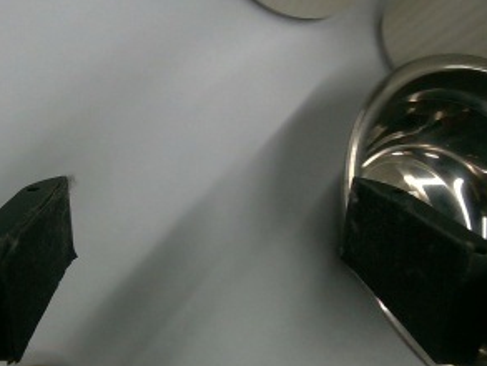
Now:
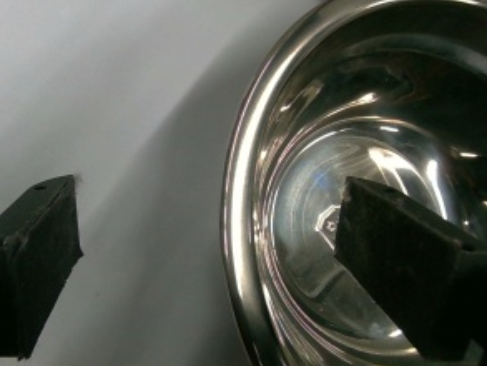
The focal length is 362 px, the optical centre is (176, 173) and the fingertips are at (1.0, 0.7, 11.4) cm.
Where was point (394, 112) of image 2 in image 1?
[435, 144]
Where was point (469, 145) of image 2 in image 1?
out of view
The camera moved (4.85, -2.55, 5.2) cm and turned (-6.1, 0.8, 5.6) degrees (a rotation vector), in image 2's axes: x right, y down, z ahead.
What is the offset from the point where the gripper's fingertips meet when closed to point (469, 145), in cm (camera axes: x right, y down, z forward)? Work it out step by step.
Match in image 1: out of view, so can't triangulate
Depth ≈ 12.7 cm
Right of the camera = (x - centre x) * depth / focal length = (469 - 176) * 12.7 / 362 = 10.3 cm
Down from the camera = (y - centre y) * depth / focal length = (145 - 173) * 12.7 / 362 = -1.0 cm
Offset = (right, down, depth) - fingertips = (10.3, -1.0, 12.7) - (1.0, 0.7, 11.4) = (9.3, -1.7, 1.3) cm
Would the fingertips close on that exact spot? no
